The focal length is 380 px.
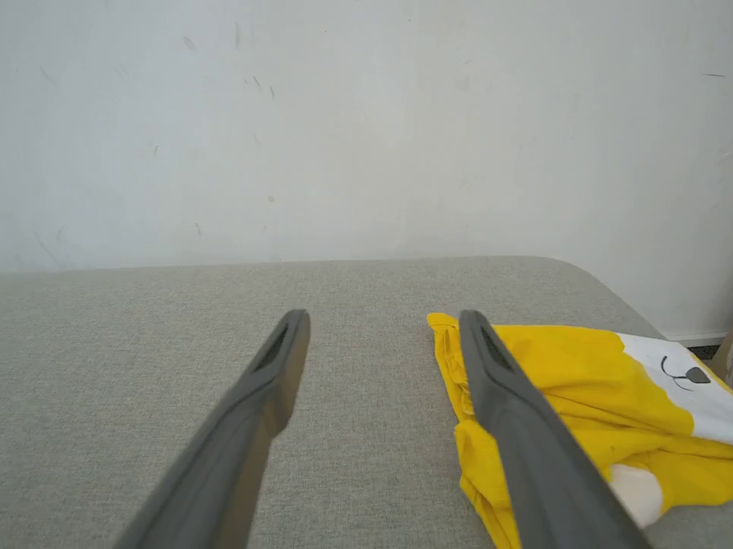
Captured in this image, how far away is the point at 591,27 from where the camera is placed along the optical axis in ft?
1.576

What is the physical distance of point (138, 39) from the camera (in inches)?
19.25

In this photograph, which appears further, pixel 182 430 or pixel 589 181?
pixel 589 181

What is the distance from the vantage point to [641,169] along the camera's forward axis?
57.9cm

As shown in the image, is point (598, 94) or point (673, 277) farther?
point (673, 277)

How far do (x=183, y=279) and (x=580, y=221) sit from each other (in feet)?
2.015

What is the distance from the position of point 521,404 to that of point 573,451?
13 millimetres

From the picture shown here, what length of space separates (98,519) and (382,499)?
15.9 cm

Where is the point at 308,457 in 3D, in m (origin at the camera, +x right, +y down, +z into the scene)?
(-0.036, 0.116, 0.239)

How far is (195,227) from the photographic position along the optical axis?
0.626 metres

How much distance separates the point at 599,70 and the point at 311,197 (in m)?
0.460

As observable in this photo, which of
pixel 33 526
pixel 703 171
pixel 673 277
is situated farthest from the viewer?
pixel 673 277

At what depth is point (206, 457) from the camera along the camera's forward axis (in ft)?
0.219

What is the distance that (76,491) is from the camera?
0.731ft

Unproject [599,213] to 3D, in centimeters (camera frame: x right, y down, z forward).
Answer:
(39.8, -10.5, 61.8)

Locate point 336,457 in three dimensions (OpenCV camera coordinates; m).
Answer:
(-0.019, 0.116, 0.239)

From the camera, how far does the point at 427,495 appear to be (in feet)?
0.719

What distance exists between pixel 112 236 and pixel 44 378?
397 mm

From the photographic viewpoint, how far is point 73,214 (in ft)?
2.005

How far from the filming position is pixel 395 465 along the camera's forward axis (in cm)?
23.4

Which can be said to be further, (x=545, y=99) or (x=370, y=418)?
(x=545, y=99)

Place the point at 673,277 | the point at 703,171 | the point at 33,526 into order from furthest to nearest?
1. the point at 673,277
2. the point at 703,171
3. the point at 33,526

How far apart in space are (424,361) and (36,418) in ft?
0.931
